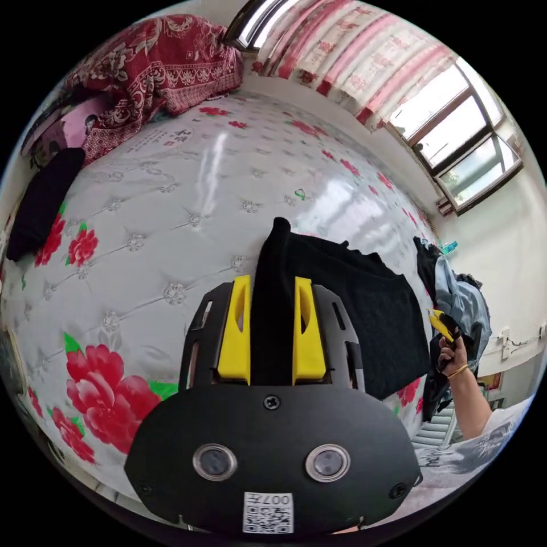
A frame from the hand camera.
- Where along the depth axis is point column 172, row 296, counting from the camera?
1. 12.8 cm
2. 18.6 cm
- 2
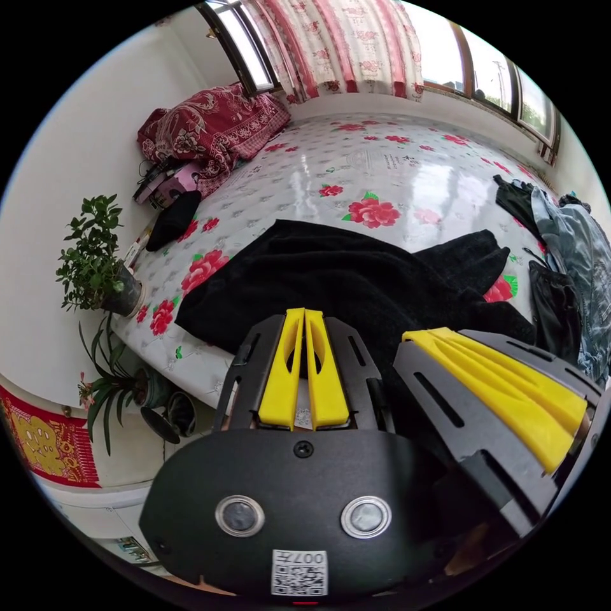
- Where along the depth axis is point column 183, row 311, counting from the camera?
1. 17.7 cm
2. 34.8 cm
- 2
